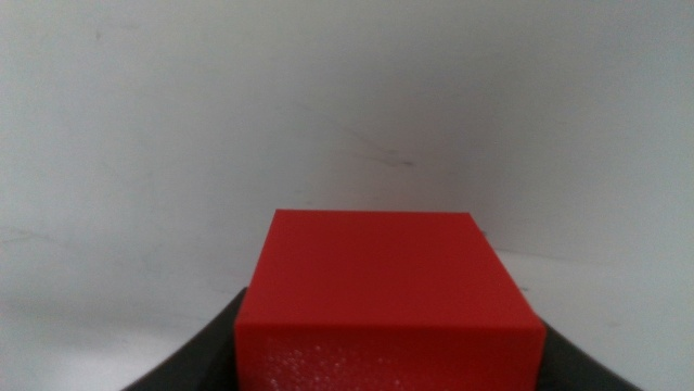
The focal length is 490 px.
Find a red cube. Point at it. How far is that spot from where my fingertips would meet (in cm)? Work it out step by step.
Where the fingertips would meet: pixel (374, 325), depth ≈ 11.9 cm
Red cube: pixel (386, 308), depth ≈ 8.9 cm
Ahead = object depth - fingertip depth = 8.9 - 11.9 = -3.0 cm
Right of the fingertips ≈ 0.1 cm
Down from the fingertips ≈ -1.1 cm
Total distance = √(ahead² + right² + down²) = √((-3.0)² + 0.1² + (-1.1)²) = 3.2 cm
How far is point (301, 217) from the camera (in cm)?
13.0
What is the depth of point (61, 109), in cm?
15.8
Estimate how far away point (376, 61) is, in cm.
14.7
